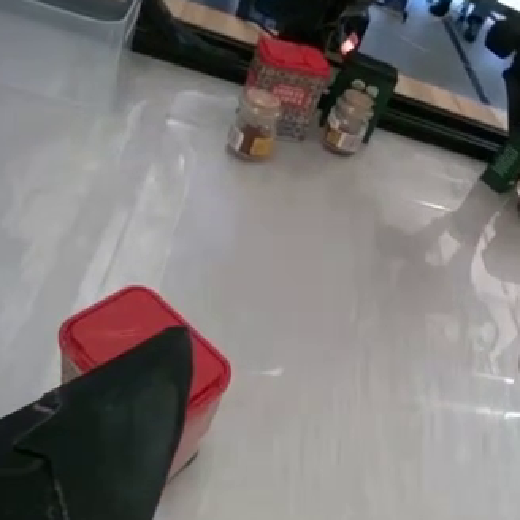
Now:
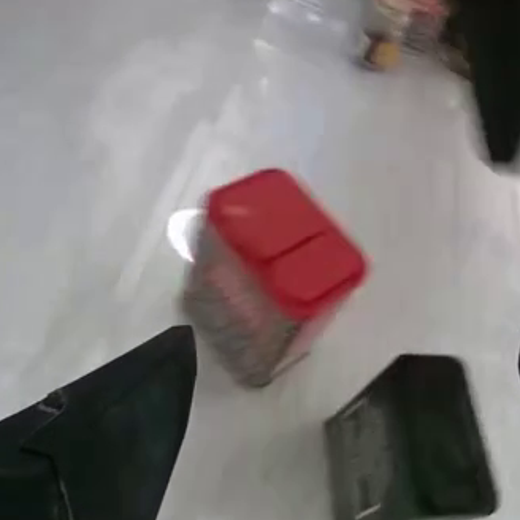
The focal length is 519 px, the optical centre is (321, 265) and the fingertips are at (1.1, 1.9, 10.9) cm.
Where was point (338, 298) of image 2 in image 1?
[207, 403]
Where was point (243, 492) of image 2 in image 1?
out of view
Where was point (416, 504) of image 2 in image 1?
out of view
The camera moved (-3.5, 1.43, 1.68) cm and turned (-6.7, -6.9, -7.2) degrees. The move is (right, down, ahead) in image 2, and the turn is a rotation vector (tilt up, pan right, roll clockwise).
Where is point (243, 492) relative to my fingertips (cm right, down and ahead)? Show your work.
Match in image 1: out of view, so can't triangulate
Depth by eye ≈ 23.0 cm
Right of the camera = (x − centre x) × depth / focal length = (243 − 321) × 23.0 / 519 = -3.5 cm
Down from the camera = (y − centre y) × depth / focal length = (492 − 265) × 23.0 / 519 = 10.1 cm
Offset = (right, down, depth) − fingertips = (-3.5, 10.1, 23.0) − (1.1, 1.9, 10.9) = (-4.6, 8.2, 12.1) cm
Between the fingers? no
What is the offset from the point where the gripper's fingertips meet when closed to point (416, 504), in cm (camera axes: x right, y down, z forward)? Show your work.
Match in image 1: out of view, so can't triangulate
Depth by eye ≈ 17.0 cm
Right of the camera = (x − centre x) × depth / focal length = (416 − 321) × 17.0 / 519 = 3.1 cm
Down from the camera = (y − centre y) × depth / focal length = (504 − 265) × 17.0 / 519 = 7.8 cm
Offset = (right, down, depth) − fingertips = (3.1, 7.8, 17.0) − (1.1, 1.9, 10.9) = (2.0, 5.9, 6.1) cm
Between the fingers? no
